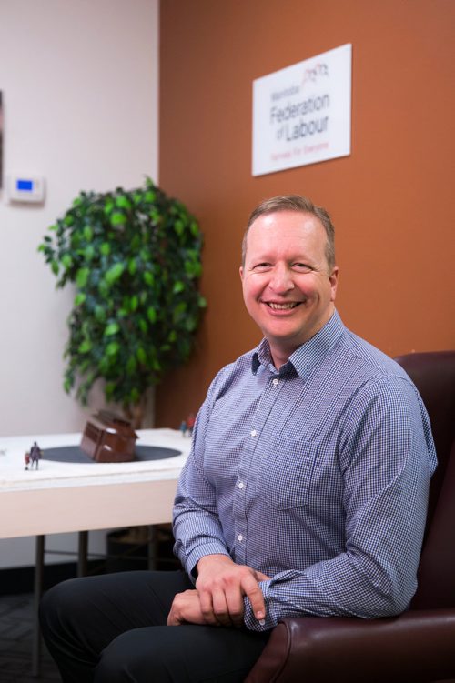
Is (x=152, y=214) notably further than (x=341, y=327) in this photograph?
Yes

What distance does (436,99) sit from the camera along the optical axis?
237 cm

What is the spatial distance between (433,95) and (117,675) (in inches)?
70.1

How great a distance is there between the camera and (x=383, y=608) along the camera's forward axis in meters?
1.43

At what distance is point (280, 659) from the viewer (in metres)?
1.35

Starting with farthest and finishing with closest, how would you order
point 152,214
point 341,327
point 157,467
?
point 152,214, point 157,467, point 341,327

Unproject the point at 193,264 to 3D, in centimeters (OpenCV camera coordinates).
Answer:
(-15, -34, 361)

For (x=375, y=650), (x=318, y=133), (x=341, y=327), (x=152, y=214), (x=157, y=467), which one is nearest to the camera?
(x=375, y=650)

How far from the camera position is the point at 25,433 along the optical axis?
3762 mm

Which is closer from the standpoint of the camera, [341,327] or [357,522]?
[357,522]

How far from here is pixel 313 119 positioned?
2.91 meters

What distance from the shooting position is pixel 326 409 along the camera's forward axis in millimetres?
1589

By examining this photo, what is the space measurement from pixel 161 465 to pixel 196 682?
37.7 inches

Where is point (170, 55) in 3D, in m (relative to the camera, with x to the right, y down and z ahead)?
(-0.27, -1.36, 3.93)

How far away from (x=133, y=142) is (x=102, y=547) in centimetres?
195

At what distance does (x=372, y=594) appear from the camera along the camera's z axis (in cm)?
143

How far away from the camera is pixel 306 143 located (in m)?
2.95

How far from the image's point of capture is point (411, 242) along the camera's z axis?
2.47 meters

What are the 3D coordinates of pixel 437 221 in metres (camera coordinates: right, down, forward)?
(0.60, -0.35, 2.37)

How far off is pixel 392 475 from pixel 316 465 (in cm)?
16

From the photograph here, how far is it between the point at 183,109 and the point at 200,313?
95 cm

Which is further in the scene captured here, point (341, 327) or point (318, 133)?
point (318, 133)

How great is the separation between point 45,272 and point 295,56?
1.52 m
